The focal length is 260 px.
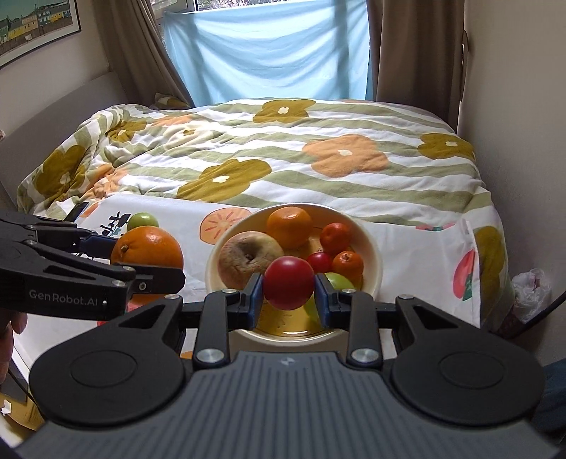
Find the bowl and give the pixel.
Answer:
(374, 254)

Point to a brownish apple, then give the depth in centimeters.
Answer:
(247, 259), 26.6 centimeters

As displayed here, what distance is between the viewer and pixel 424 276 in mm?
292

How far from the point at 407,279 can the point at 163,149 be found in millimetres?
1106

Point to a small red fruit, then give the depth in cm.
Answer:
(289, 282), 13.2 cm

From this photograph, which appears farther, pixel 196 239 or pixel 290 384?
pixel 196 239

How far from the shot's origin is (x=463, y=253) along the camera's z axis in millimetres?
283

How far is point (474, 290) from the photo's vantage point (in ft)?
0.742

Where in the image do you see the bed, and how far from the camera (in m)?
(283,159), 0.862 m

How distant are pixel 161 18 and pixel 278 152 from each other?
4.643ft

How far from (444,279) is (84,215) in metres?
0.673

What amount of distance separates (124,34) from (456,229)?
2.052 metres

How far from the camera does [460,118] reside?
43.50 inches

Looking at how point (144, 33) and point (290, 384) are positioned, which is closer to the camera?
point (290, 384)

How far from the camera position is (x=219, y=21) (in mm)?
1262

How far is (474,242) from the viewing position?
28.4 cm

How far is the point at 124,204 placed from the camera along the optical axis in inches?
18.77

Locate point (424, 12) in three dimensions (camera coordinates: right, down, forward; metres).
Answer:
(0.681, -1.008, 0.865)

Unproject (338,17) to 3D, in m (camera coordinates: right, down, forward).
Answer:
(0.294, -1.123, 1.148)

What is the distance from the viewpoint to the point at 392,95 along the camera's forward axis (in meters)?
1.245

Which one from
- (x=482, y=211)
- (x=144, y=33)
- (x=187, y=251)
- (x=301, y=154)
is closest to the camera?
(x=187, y=251)
